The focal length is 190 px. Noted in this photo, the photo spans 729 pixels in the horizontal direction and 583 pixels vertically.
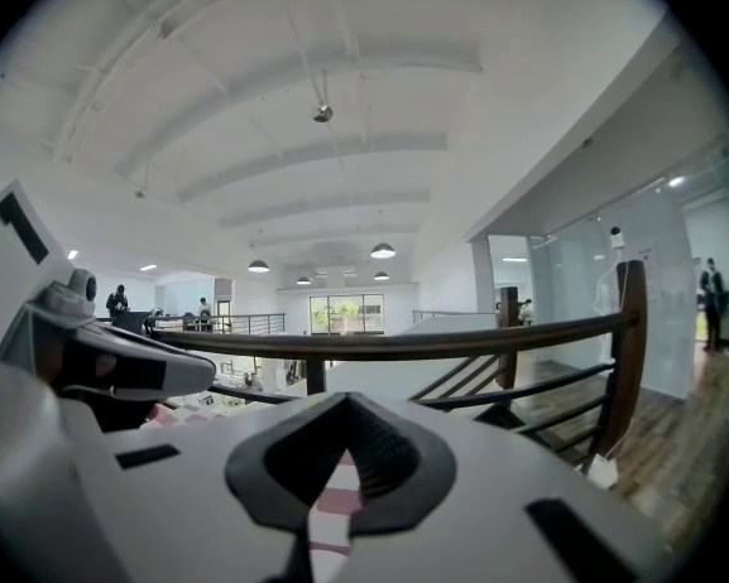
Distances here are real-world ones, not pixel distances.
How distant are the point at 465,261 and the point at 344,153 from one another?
276.5cm

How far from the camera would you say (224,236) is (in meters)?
4.72

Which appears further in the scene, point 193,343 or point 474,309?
point 474,309

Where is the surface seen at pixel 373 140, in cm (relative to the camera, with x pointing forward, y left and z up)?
(260.4, -17.4, 240.4)

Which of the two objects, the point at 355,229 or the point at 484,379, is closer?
the point at 484,379

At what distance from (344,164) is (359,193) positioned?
88.8 cm

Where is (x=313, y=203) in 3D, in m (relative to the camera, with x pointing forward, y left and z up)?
(4.078, 1.138, 2.027)

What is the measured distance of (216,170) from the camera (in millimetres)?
2624

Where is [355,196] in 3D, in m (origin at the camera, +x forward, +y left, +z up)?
(3.942, 0.174, 2.091)

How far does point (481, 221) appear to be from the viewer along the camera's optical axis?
2.22m

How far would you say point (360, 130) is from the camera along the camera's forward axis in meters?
2.40

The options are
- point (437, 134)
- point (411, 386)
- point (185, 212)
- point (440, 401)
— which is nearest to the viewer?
point (440, 401)

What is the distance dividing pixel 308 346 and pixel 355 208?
13.838 ft

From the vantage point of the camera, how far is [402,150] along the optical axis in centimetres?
272.7

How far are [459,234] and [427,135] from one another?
5.443 feet

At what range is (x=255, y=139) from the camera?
2.24m

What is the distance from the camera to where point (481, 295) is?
2871 millimetres

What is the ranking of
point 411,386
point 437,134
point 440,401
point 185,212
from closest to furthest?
1. point 440,401
2. point 411,386
3. point 437,134
4. point 185,212

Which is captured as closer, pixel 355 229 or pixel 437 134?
pixel 437 134

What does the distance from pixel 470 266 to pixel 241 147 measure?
4.26 meters

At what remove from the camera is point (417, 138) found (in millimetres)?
2577

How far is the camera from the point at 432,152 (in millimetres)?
2744

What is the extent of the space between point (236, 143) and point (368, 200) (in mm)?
2829
